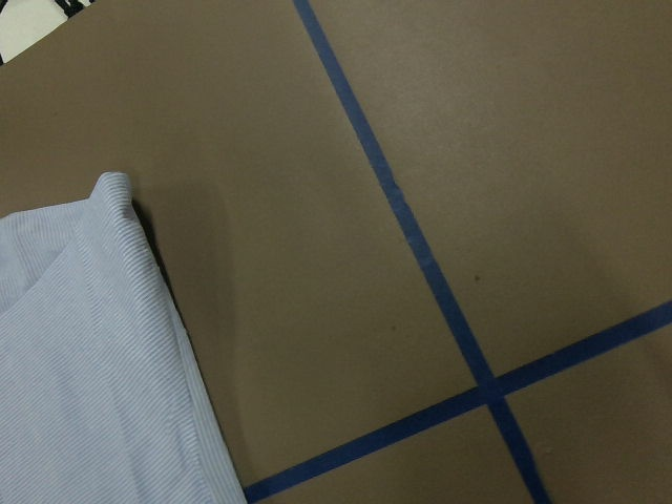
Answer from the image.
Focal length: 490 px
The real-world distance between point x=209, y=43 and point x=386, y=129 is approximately 15.8 cm.
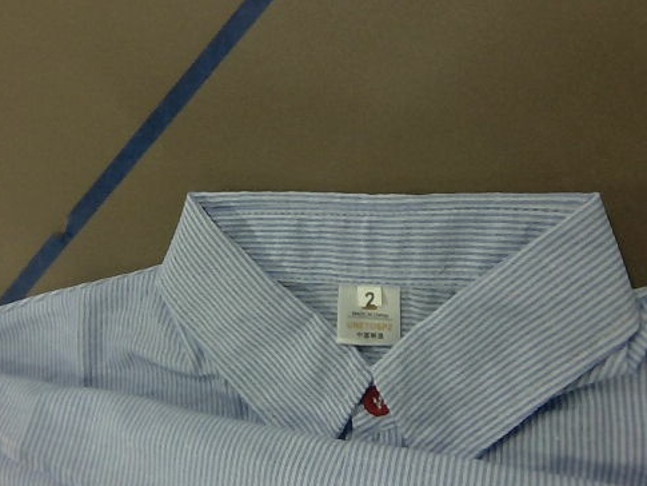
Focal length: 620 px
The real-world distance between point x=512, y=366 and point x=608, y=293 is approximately 4.3 cm.
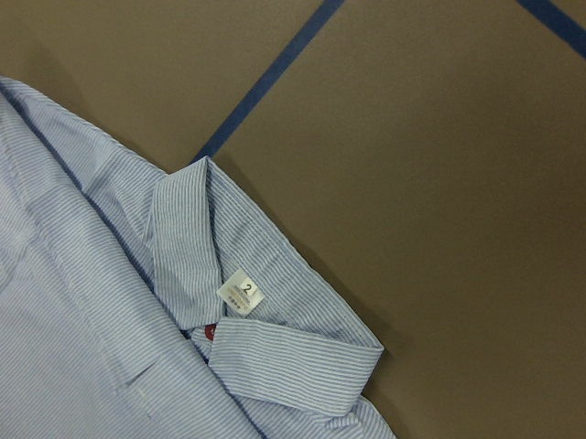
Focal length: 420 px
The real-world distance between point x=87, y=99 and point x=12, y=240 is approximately 13.5 cm.
